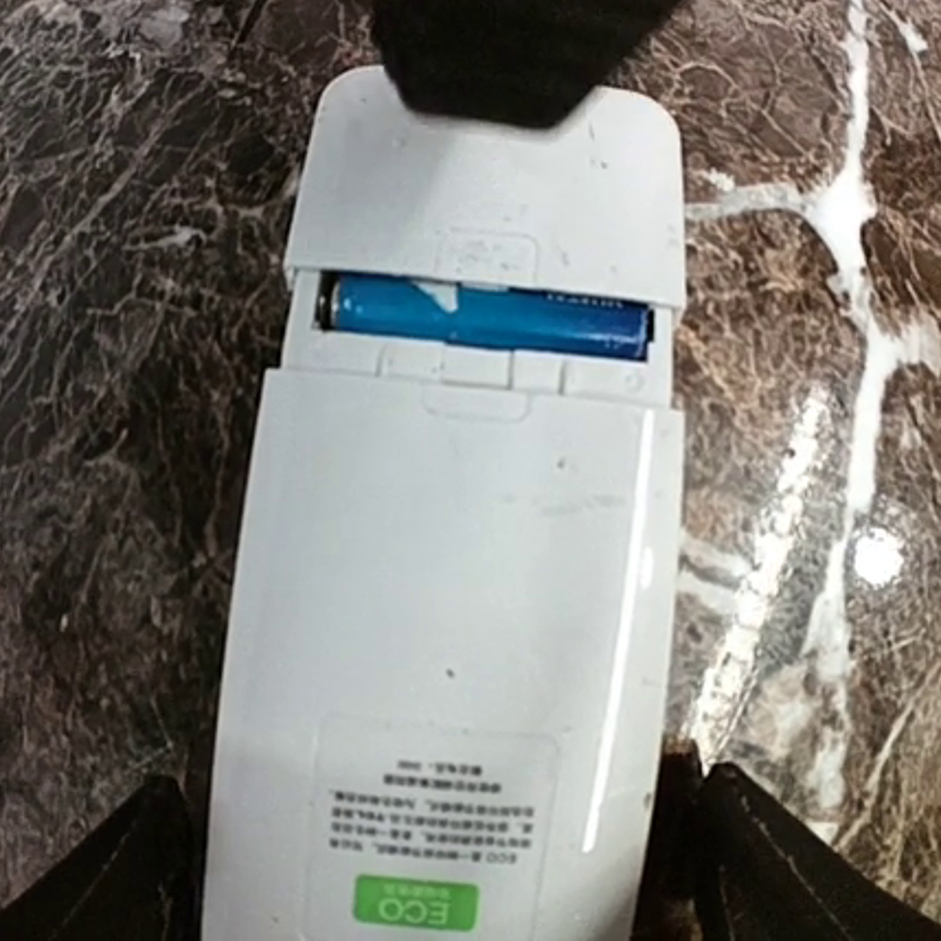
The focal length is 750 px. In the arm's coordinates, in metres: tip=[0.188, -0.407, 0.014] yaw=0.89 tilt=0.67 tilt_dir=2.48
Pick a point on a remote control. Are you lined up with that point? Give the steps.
Remote control: pixel (446, 613)
Where the gripper would land if lowered straight down: (444, 816)
Error right in the picture ~ 0.001 m
Error up in the picture ~ 0.029 m
Picture right, in the arm's axes = (cos(yaw), sin(yaw)) = (cos(0.89), sin(0.89)) = (0.629, 0.777)
Picture up, in the arm's axes = (-sin(yaw), cos(yaw)) = (-0.777, 0.629)
Move = error right * picture right + error up * picture up = 0.001 * (0.629, 0.777) + 0.029 * (-0.777, 0.629) = (-0.022, 0.019) m
Target = tip + move = (0.188, -0.407) + (-0.022, 0.019) = (0.166, -0.388) m
Length of the move = sqrt((-0.022)**2 + 0.019**2) = 0.029 m
Lined up (within 0.02 m)? 0.029 >= 0.02, so no
